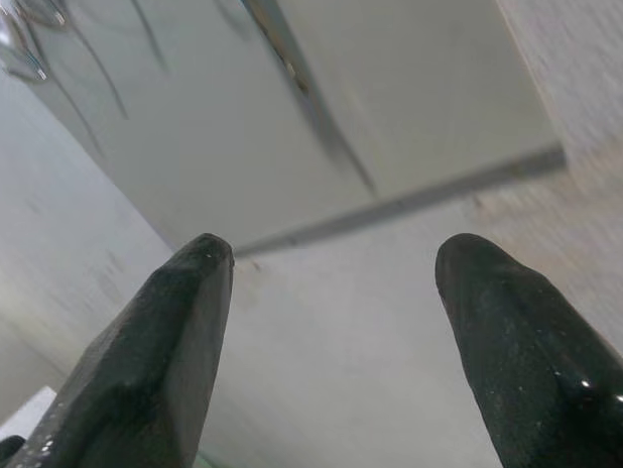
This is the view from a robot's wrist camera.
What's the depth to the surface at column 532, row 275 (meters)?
~0.07 m
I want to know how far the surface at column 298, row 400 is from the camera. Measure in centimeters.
~45 cm
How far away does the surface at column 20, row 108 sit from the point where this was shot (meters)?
~0.34 m
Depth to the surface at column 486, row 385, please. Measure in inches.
~3 in
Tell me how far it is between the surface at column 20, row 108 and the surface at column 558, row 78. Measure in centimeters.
~40 cm
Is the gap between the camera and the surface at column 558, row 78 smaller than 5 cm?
nope
